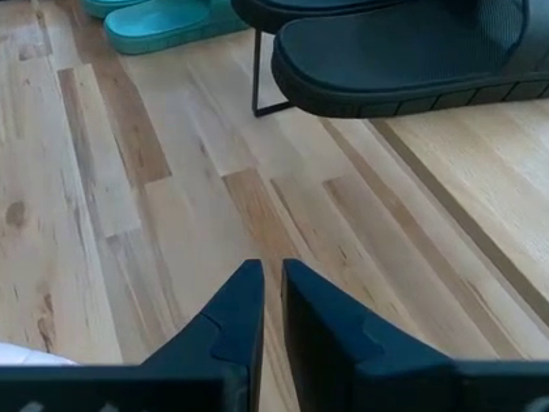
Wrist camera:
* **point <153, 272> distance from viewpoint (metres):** 0.356
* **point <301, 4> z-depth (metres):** 0.298
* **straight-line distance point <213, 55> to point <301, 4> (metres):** 0.288
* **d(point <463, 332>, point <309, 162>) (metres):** 0.210
